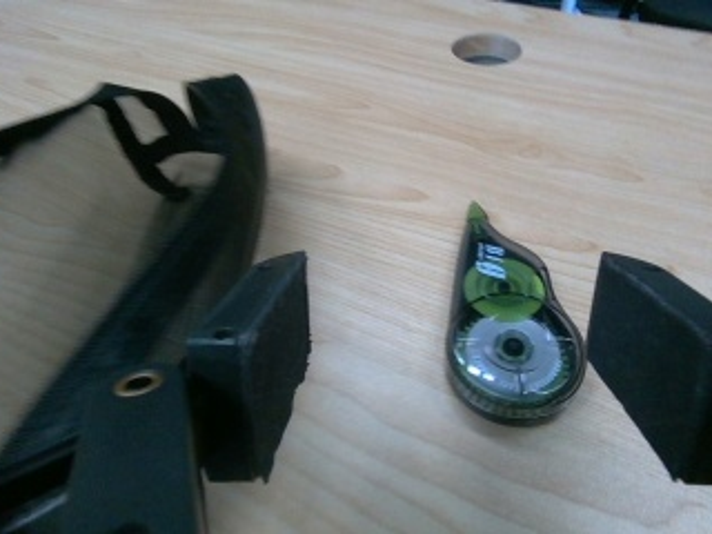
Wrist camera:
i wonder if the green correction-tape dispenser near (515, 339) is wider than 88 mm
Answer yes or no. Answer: No.
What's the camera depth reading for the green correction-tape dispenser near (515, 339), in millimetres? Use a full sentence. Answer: As far as I can tell, the green correction-tape dispenser near (515, 339) is 171 mm from the camera.
